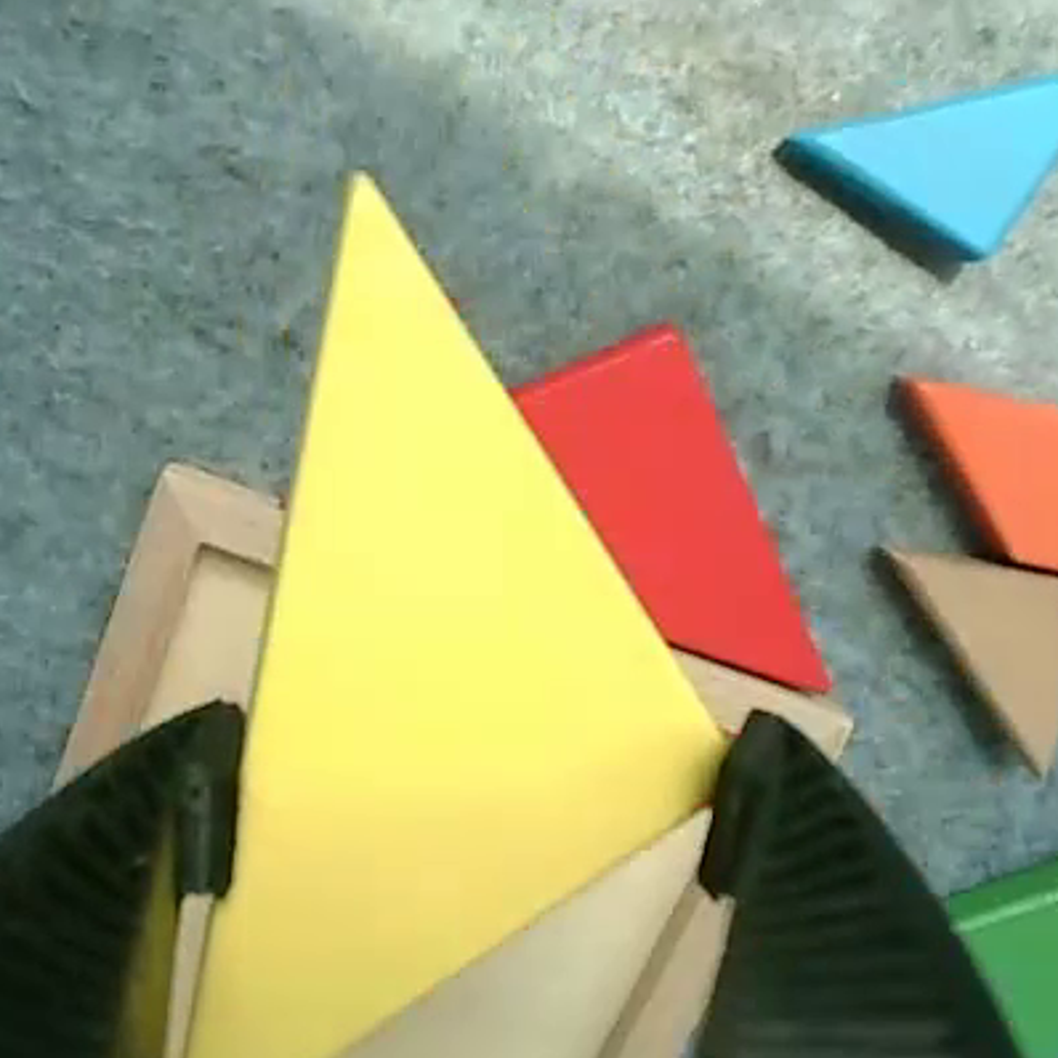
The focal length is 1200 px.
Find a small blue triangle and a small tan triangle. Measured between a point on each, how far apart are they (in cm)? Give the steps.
Small blue triangle: at (958, 160), depth ≈ 17.7 cm
Small tan triangle: at (1011, 631), depth ≈ 19.5 cm
Gap in the image plane ≈ 7.3 cm
Depth gap = 19.5 − 17.7 = 1.8 cm
Distance = √(gap in the image plane² + depth gap²) = √(7.3² + 1.8²) = 7.5 cm
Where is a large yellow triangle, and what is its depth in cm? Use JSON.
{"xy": [453, 644], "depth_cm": 12.3}
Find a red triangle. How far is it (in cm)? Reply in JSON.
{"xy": [679, 538], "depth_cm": 19.4}
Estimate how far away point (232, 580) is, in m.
0.20
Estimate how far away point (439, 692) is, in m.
0.12
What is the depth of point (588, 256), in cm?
19.1
